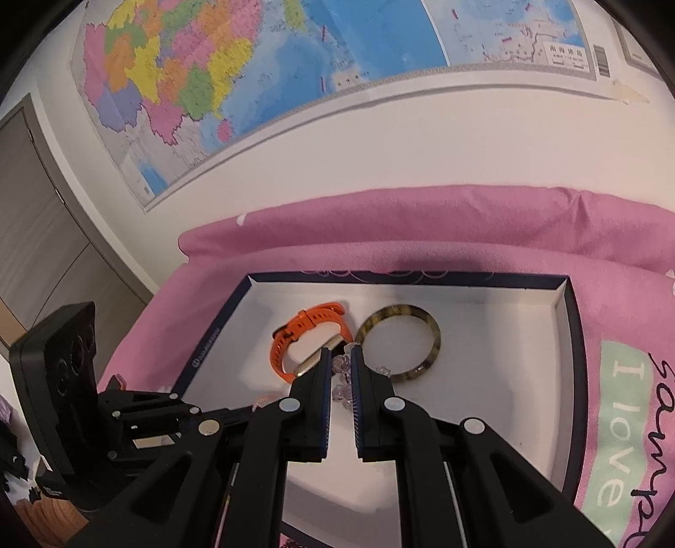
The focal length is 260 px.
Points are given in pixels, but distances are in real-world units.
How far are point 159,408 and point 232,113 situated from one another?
318 millimetres

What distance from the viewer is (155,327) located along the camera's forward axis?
1.139 ft

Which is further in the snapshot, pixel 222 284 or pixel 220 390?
pixel 222 284

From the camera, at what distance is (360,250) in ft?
0.750

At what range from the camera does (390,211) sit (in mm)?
250

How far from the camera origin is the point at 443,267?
0.174m

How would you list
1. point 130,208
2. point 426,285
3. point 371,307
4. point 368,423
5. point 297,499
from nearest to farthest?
point 368,423, point 297,499, point 426,285, point 371,307, point 130,208

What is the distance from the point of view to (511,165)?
17.1cm

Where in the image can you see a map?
[260, 71]

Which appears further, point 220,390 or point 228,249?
point 228,249

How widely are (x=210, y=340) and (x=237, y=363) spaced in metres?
0.038

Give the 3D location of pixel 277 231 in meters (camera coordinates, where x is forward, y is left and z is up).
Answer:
(0.346, 0.086, 0.084)

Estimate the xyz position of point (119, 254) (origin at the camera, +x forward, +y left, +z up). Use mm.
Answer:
(982, 1153, 195)

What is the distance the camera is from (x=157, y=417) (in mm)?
118

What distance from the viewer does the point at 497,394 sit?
12.4cm

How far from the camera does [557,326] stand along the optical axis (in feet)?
0.419

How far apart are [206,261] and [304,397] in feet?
1.421

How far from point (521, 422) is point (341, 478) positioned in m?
0.111
